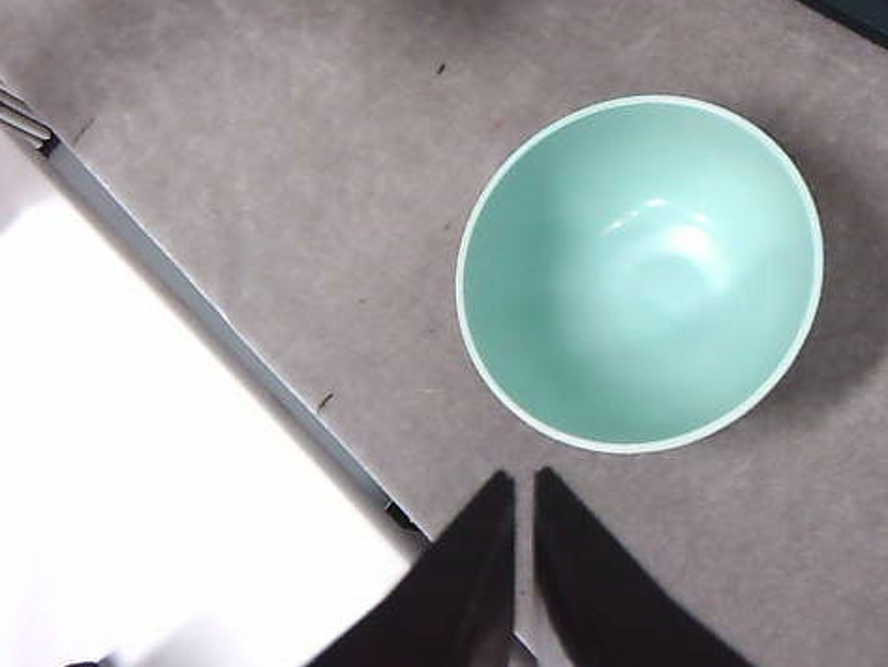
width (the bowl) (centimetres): 11.4
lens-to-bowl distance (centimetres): 32.4
